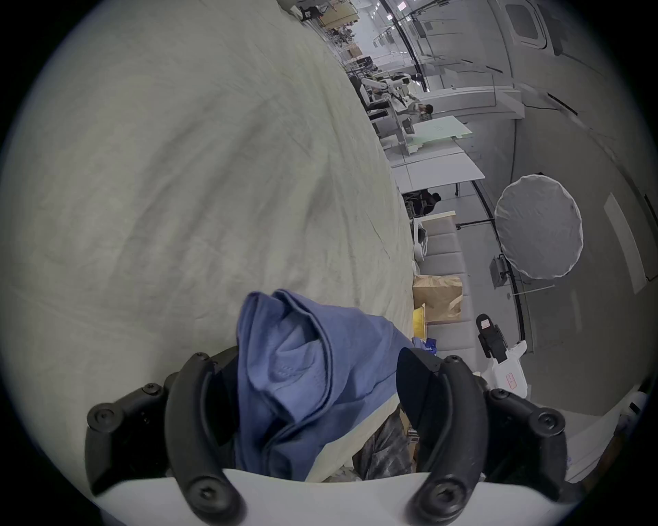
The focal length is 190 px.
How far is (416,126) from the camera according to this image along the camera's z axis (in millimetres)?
3408

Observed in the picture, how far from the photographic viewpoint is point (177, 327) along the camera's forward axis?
0.07 m

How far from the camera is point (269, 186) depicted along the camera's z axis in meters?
0.14

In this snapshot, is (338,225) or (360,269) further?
(360,269)

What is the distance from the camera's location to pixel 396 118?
2.98 meters

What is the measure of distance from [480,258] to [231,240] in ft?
28.31

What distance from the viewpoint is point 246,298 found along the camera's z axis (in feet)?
0.35

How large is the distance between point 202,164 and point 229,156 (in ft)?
0.08

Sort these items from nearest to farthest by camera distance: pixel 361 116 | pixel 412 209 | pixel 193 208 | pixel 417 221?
1. pixel 193 208
2. pixel 361 116
3. pixel 417 221
4. pixel 412 209

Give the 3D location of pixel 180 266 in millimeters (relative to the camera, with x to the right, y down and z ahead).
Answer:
(-70, 1, 74)

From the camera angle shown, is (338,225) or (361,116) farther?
(361,116)

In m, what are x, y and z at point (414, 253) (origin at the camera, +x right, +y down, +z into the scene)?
(0.542, -0.068, 1.158)

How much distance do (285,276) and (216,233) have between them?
6.1cm

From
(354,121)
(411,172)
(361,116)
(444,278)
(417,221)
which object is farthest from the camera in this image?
(411,172)

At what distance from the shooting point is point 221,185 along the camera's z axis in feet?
0.32

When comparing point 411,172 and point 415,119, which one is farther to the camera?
point 415,119

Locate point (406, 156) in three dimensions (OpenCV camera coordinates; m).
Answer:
(1.583, -2.182, 3.365)

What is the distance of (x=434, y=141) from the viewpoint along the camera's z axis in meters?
3.22

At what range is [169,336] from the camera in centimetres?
6.3

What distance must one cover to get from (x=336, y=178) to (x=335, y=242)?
100 millimetres

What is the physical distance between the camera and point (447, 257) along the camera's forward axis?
3.840 ft

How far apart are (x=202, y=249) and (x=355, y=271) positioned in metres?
0.21

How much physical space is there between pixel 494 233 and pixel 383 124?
21.132 ft
